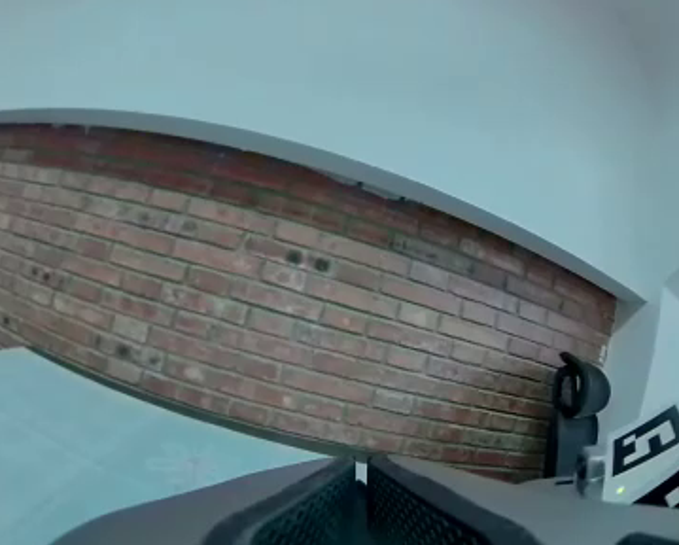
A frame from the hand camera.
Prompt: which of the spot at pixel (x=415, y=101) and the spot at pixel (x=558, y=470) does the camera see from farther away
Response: The spot at pixel (x=415, y=101)

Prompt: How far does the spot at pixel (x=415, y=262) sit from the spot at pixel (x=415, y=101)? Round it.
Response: 40 cm

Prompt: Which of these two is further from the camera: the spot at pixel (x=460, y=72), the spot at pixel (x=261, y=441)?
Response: The spot at pixel (x=460, y=72)

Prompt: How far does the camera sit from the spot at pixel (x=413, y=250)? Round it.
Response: 74 cm

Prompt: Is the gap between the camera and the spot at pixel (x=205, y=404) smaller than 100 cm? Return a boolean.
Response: True

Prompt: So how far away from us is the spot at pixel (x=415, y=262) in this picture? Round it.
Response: 74 cm

